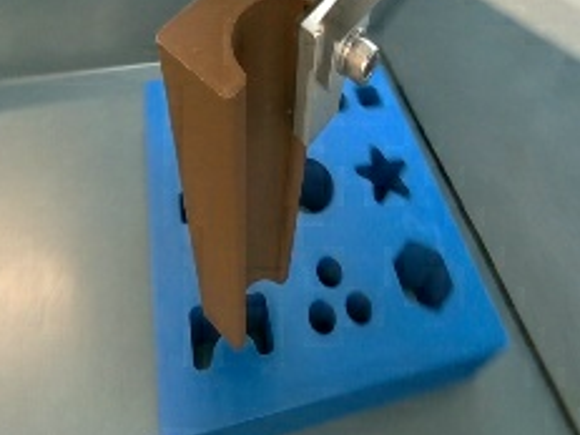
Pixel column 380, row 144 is 49 mm above the table.
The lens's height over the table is 290 mm.
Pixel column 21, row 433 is 0 mm above the table.
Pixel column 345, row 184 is 50 mm above the table.
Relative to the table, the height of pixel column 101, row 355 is 0 mm.
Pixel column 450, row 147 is 18 mm above the table.
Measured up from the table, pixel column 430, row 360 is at 49 mm.
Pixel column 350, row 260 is 49 mm above the table.
